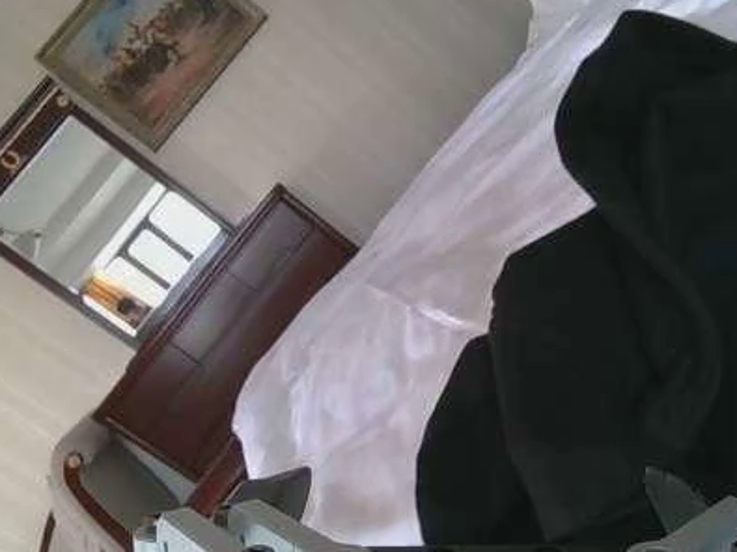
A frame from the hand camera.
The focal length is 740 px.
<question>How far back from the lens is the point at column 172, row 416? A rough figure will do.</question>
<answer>Approx. 10 feet</answer>
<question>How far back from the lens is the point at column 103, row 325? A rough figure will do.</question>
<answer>Approx. 11 feet</answer>
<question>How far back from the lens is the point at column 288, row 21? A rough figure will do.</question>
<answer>Approx. 11 feet</answer>
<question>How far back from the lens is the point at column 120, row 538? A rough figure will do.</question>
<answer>Approx. 9 feet</answer>
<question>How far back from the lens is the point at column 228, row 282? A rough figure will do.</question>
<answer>Approx. 10 feet</answer>
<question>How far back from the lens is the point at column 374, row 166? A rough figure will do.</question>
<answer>Approx. 11 feet</answer>
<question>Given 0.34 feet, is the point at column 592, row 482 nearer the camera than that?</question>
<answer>Nope</answer>
